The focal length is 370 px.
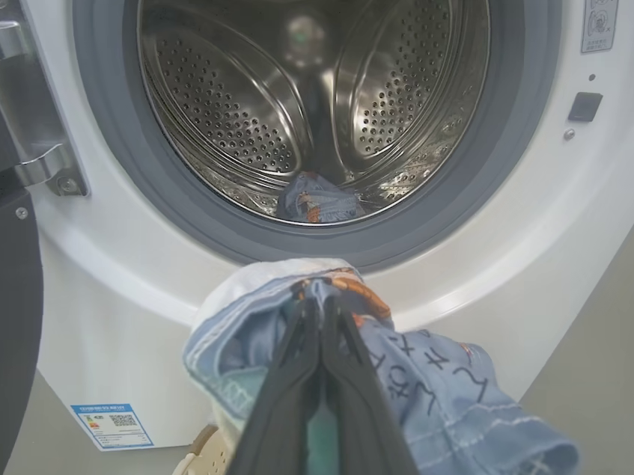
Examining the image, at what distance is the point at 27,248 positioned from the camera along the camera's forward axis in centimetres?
23.2

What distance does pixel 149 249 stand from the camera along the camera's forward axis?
1.017 feet

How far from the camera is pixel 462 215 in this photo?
0.33 m

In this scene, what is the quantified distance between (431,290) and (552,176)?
0.499ft

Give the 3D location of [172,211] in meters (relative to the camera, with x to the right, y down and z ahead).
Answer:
(-0.113, -0.020, 0.295)

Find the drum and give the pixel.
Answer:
(227,92)

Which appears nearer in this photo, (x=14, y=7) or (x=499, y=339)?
(x=14, y=7)

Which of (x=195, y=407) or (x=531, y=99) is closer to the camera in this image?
(x=531, y=99)

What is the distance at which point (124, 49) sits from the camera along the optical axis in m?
0.23

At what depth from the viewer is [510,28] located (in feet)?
0.82

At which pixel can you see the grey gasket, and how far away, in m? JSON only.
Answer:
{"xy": [378, 247], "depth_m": 0.337}

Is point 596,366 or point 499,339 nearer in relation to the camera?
point 499,339

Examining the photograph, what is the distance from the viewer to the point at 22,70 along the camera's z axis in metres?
0.22

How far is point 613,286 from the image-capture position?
0.77 metres

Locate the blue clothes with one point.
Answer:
(444, 390)

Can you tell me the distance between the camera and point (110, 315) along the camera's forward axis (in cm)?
33.0

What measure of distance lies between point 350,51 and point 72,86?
397 mm

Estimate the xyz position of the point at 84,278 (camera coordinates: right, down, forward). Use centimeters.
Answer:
(-18.9, 3.4, 30.4)

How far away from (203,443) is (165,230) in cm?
22.9

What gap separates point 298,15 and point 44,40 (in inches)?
14.08
